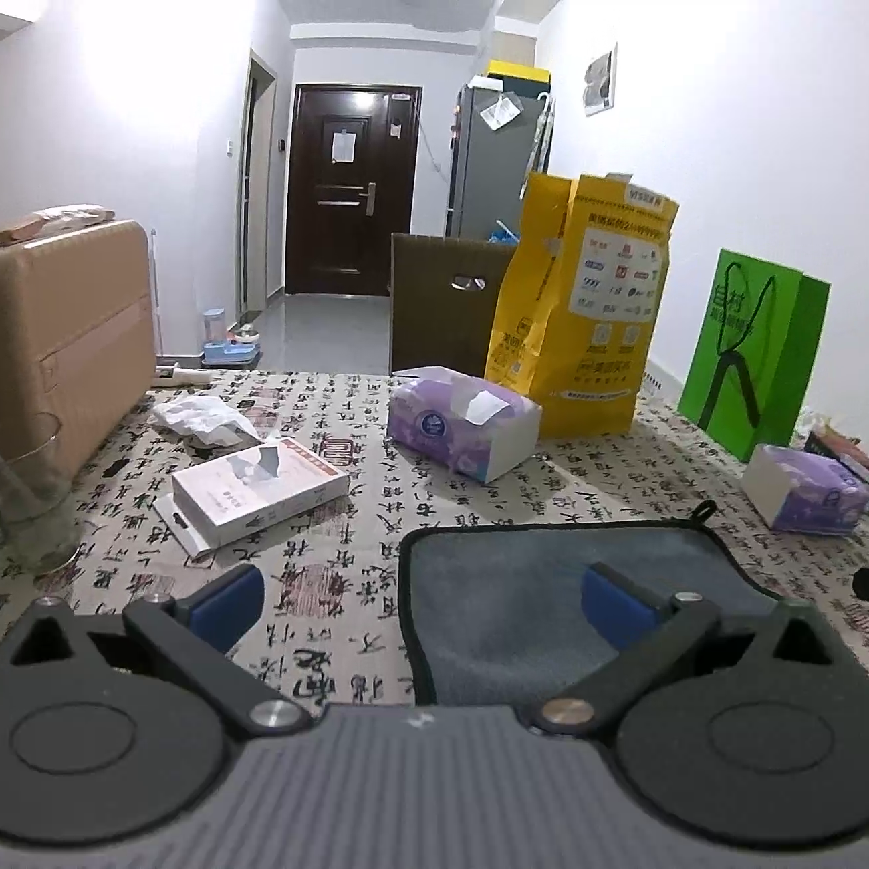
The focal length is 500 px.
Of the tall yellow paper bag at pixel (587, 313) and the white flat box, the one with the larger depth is the tall yellow paper bag.
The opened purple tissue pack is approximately 9.3 cm in width.
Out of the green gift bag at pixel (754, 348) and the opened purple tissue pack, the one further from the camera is the green gift bag.
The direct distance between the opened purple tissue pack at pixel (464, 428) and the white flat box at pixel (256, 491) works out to 19.5 cm.
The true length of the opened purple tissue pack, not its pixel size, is 15.8 cm.
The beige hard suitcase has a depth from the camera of 31.5 cm.
